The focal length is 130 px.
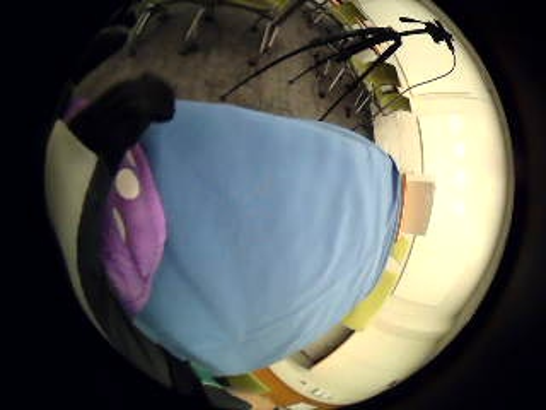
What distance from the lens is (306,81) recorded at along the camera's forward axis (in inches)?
40.51

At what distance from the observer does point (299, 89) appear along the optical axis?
39.52 inches

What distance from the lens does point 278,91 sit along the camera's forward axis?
90.7 cm
